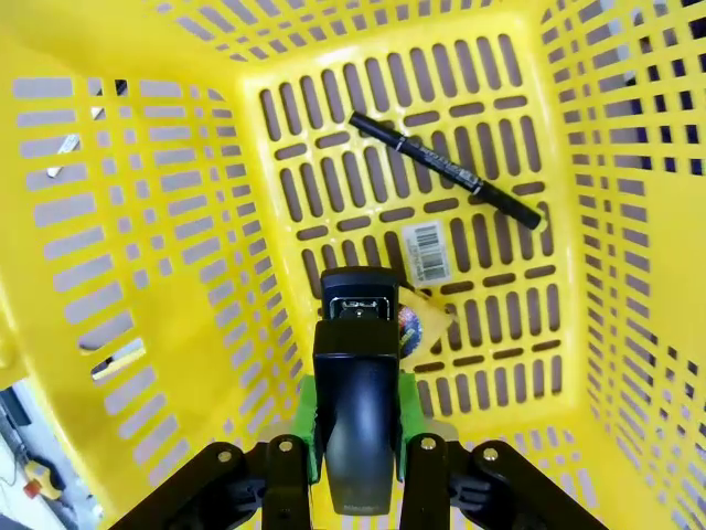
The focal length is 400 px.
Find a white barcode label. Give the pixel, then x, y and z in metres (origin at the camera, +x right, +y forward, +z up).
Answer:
[425, 252], at (0.044, 0.244, 0.015)

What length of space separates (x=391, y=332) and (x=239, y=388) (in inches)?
4.51

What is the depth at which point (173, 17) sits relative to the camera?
13.7 cm

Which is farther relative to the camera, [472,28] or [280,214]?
[280,214]

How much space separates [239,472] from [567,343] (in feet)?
0.77

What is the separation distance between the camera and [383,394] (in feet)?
0.38

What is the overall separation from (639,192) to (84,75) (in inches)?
9.47

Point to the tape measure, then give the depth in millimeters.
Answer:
(419, 325), 237 millimeters

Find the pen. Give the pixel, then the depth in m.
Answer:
(444, 168), 0.219 m

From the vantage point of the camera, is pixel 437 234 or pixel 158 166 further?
pixel 437 234

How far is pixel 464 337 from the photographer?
25.8 cm

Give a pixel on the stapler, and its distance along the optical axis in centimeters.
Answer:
(355, 387), 11.5 centimeters

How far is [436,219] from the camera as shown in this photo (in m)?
0.24

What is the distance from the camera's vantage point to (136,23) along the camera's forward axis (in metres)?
0.13

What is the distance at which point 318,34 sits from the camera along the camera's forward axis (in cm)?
19.5

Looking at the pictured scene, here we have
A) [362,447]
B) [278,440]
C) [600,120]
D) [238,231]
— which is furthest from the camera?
[238,231]

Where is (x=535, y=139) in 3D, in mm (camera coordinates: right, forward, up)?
(109, 215, 82)

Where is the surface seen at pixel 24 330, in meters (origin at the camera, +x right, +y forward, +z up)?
(-0.102, 0.093, -0.017)

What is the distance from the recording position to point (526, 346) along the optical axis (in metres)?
0.25

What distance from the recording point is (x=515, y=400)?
0.27 m

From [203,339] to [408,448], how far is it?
117 mm
